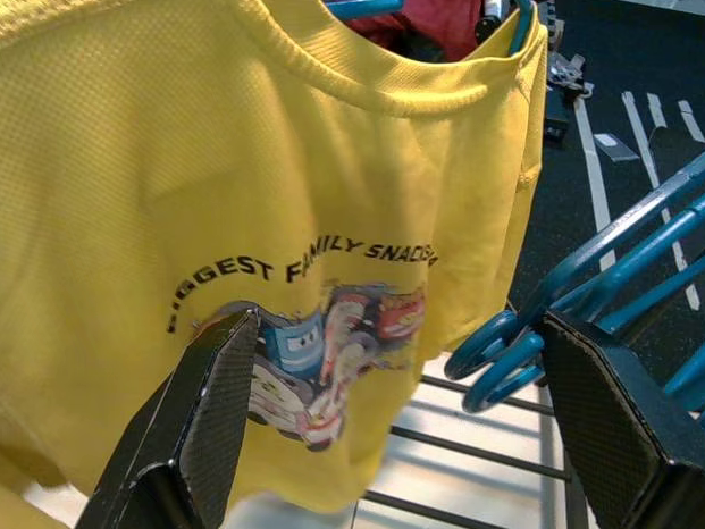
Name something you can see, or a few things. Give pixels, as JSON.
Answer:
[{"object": "yellow mesh-knit T-shirt", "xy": [278, 187]}]

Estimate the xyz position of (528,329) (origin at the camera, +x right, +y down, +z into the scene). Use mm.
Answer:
(43, 16, 112)

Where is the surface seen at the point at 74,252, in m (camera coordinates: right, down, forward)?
(-0.112, -0.005, 0.184)

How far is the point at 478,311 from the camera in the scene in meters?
0.432

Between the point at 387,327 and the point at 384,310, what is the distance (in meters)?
0.027

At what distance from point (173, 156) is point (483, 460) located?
0.831m

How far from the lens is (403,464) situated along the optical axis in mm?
823

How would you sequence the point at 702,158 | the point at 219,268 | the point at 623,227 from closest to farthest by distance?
the point at 623,227, the point at 702,158, the point at 219,268

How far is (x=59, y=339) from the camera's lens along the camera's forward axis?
20.7 cm

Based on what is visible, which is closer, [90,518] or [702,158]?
[90,518]

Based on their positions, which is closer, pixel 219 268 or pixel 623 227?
pixel 623 227

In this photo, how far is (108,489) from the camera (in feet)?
0.211

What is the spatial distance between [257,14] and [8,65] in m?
0.078

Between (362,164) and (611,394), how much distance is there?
176 millimetres

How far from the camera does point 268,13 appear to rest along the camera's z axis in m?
0.164

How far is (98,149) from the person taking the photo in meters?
0.163

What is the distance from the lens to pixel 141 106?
0.165 meters

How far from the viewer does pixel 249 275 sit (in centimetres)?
25.3
